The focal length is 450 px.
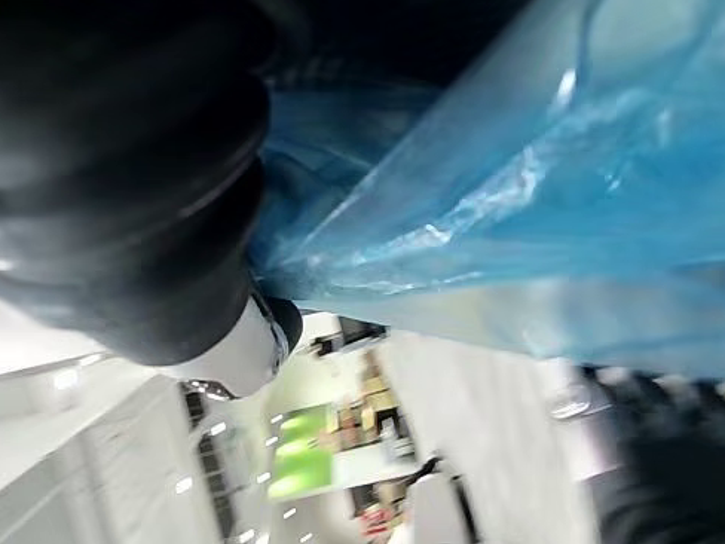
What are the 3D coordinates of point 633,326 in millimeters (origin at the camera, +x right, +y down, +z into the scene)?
(69, 14, 123)

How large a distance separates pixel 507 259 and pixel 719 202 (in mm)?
36

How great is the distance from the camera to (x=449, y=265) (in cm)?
9.2

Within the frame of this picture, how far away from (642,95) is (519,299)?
0.06 meters

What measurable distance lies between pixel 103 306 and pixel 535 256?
79 mm

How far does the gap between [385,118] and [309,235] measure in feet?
0.09

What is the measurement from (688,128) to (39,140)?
0.301 feet

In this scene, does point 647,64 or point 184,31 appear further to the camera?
point 647,64

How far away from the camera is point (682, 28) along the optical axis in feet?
0.23

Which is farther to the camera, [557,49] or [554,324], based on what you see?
[554,324]

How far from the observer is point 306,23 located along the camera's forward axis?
0.202 ft

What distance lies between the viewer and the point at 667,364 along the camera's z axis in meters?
0.13

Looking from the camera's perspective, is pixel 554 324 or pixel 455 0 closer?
pixel 455 0

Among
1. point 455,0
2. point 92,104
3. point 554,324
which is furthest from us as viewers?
point 554,324

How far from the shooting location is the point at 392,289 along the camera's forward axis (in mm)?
103

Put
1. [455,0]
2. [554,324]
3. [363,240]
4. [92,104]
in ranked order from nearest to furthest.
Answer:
[92,104] < [455,0] < [363,240] < [554,324]

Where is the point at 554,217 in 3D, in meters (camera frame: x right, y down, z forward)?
(0.034, -0.010, 0.085)

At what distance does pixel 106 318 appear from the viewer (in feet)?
0.24

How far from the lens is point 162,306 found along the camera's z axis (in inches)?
2.99

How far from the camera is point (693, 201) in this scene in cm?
8.4

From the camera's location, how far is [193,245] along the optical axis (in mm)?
70

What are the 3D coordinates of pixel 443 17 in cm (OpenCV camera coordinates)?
(1.2, -3.9, 7.0)

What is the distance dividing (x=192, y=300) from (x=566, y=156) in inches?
2.71
